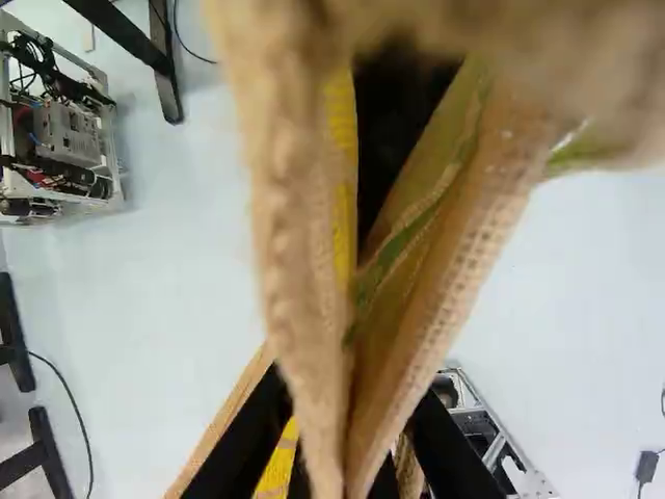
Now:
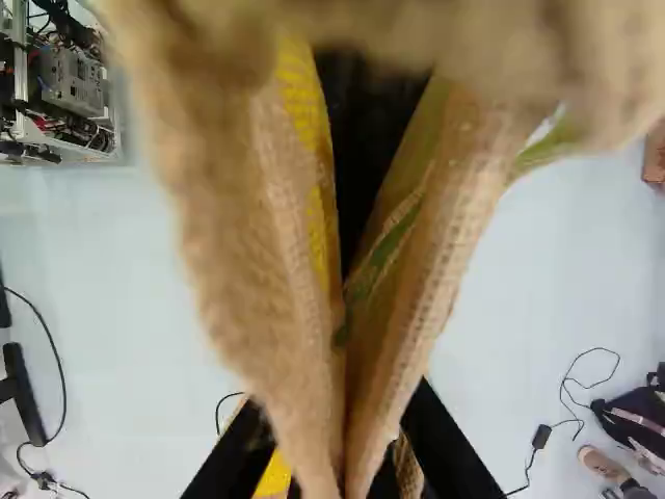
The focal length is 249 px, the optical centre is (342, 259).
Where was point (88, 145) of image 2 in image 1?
[88, 194]
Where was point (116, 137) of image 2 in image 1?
[115, 184]
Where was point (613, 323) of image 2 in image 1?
out of view
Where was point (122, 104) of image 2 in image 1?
[120, 151]
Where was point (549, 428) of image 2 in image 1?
[655, 455]
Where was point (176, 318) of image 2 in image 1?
[192, 365]
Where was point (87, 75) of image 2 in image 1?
[81, 126]
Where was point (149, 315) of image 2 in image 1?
[164, 365]
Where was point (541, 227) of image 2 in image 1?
[601, 203]
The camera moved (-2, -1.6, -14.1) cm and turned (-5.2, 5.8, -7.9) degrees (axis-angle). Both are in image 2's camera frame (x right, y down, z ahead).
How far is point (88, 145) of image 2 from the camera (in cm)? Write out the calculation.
In image 1: (88, 194)
Lens distortion: too large to triangulate
Depth by eye ≈ 86.5 cm
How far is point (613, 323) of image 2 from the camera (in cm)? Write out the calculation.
In image 1: out of view, so can't triangulate
Depth by eye ≈ 112.0 cm
